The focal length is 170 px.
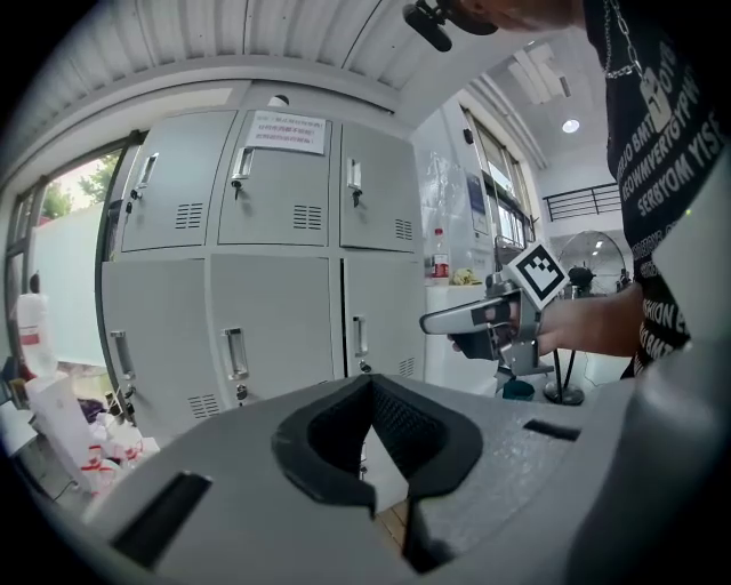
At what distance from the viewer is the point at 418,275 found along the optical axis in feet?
1.800

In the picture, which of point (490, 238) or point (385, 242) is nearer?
point (385, 242)

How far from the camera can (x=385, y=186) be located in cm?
48.8

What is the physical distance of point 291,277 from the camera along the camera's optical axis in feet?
1.206

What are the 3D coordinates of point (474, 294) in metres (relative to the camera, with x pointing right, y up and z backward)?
(0.416, -0.011, -0.612)

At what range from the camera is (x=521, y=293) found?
0.511 ft

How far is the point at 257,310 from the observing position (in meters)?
0.321

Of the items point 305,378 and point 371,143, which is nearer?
point 305,378

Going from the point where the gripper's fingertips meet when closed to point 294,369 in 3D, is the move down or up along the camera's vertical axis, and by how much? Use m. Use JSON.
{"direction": "down", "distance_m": 0.131}

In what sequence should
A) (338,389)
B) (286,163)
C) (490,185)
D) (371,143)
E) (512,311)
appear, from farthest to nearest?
1. (490,185)
2. (371,143)
3. (286,163)
4. (512,311)
5. (338,389)

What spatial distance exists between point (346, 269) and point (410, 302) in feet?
0.762

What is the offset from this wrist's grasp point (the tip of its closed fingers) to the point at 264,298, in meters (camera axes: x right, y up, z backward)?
(-0.225, 0.038, -0.220)

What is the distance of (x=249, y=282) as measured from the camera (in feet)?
1.017

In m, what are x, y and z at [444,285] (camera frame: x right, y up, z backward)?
(0.297, 0.025, -0.633)

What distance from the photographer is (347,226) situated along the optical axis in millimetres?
437

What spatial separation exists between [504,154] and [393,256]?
5045mm

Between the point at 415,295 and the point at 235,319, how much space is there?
486mm

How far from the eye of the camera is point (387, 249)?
0.496 meters

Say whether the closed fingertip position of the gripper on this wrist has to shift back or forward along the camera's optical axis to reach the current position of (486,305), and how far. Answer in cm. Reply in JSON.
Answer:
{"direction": "forward", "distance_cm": 7.1}

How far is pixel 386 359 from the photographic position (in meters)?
0.492

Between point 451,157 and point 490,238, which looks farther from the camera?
point 490,238

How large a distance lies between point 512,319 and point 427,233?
56.4 centimetres

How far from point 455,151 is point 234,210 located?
2023mm

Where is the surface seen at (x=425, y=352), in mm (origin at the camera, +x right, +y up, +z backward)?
(217, -231, -615)

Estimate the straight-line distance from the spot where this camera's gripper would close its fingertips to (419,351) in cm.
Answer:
51.0

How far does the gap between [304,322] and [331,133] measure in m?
0.556

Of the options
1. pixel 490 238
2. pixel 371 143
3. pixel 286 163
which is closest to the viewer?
pixel 286 163
